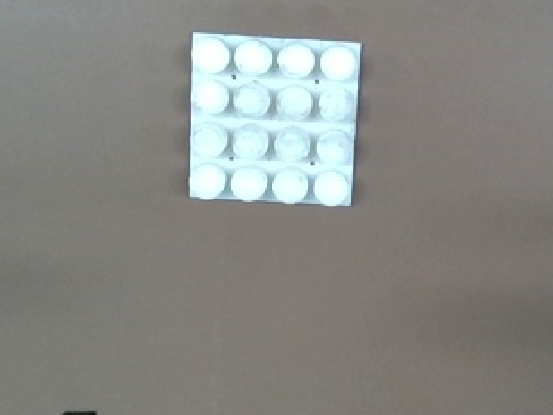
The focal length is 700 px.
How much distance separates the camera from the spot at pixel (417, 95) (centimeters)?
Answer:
That's 53.1 centimeters.
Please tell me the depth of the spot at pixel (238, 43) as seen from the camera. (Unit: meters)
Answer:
It's 0.528 meters away.
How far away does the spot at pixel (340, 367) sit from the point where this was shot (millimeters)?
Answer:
The spot at pixel (340, 367) sits about 585 millimeters away.
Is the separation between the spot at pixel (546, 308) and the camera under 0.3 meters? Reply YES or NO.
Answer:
NO.
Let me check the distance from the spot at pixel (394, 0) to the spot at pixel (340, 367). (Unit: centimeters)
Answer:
roughly 30.2 centimeters
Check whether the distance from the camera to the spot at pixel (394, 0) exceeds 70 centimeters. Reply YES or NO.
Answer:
NO.
